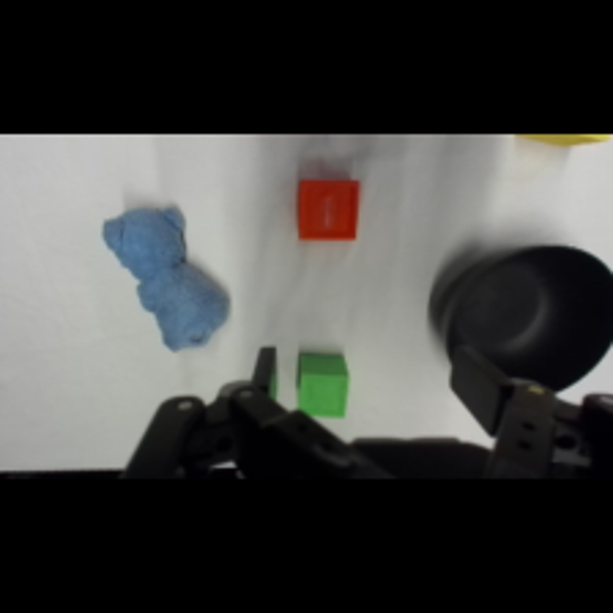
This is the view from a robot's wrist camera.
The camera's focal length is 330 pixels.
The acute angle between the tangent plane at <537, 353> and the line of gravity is 40 deg.
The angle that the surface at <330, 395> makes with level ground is 4 deg.
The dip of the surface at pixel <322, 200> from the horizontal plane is 3 deg.
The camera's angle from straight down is 19 deg.
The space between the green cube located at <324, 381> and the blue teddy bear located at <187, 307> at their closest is 10 centimeters.
